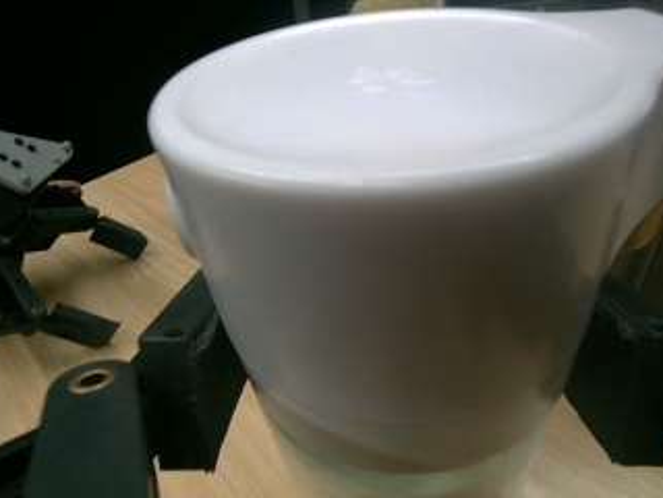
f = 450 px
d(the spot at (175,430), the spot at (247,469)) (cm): 16.0
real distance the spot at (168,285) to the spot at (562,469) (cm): 26.0
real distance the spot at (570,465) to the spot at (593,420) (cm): 14.9
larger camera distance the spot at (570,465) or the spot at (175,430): spot at (570,465)
